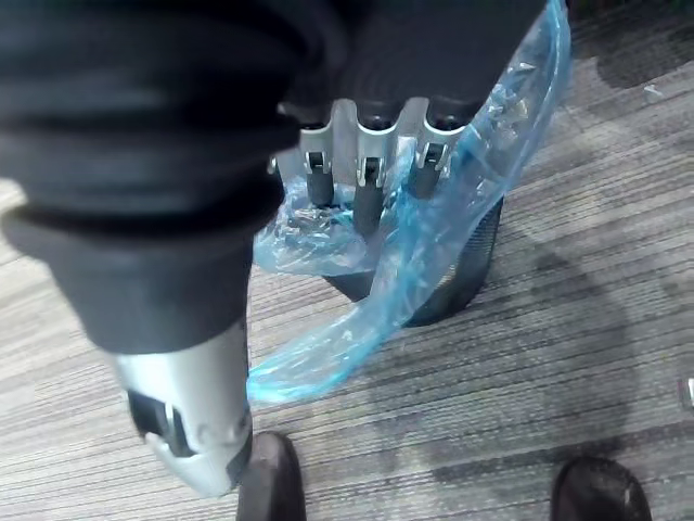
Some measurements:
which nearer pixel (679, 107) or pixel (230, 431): Pixel (230, 431).
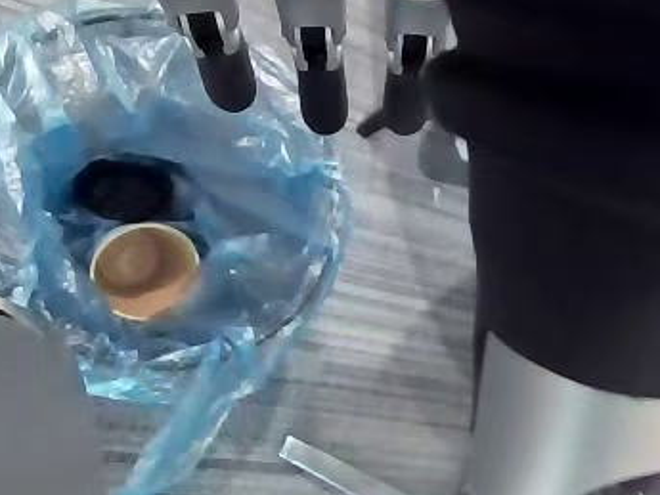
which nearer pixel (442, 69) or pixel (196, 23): Pixel (442, 69).
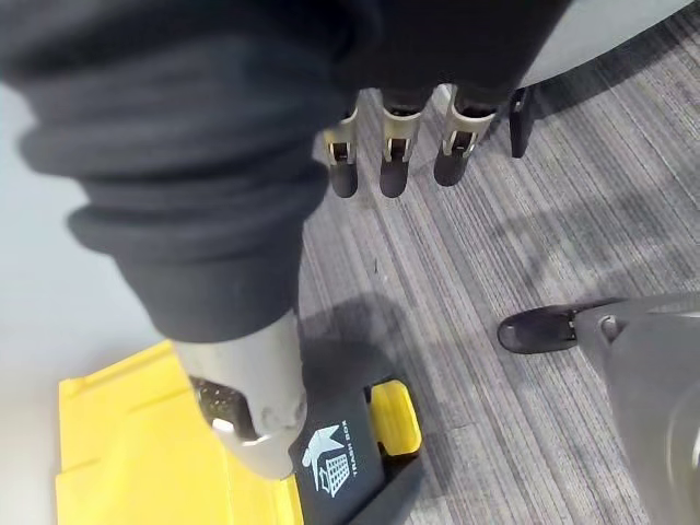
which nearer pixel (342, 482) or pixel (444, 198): Pixel (342, 482).
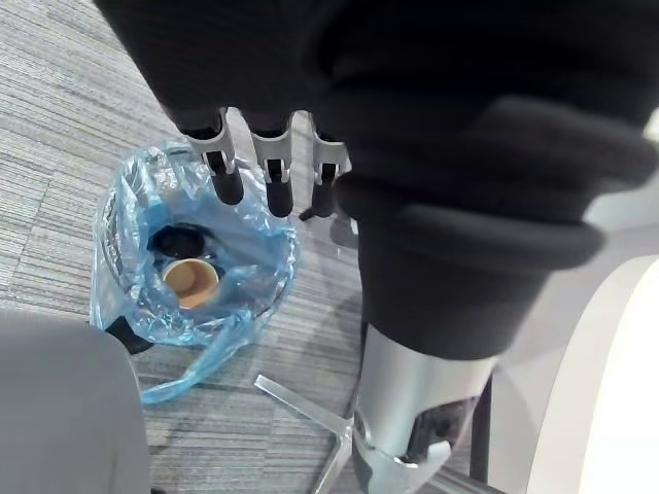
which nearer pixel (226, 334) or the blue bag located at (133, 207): The blue bag located at (133, 207).
